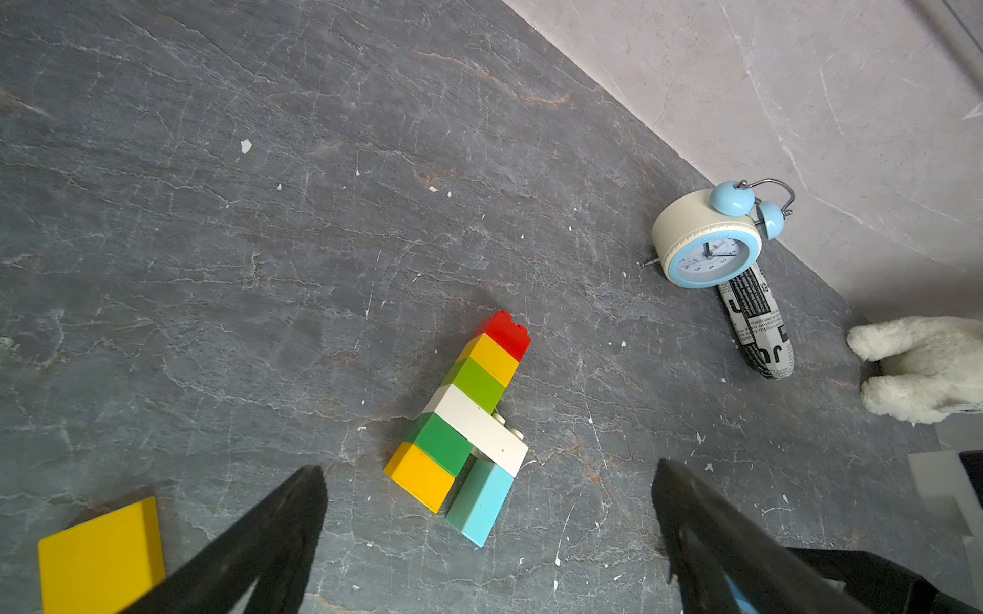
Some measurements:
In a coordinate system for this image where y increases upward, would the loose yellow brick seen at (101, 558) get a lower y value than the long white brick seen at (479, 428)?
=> Yes
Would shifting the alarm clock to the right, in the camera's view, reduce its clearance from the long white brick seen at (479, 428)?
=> No
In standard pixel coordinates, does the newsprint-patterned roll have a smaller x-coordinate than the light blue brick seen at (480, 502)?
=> No
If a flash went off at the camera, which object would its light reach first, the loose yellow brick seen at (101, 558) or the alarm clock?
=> The loose yellow brick
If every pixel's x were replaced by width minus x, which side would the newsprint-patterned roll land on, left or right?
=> Left
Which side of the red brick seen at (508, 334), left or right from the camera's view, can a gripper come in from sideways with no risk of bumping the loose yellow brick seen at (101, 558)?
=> Right
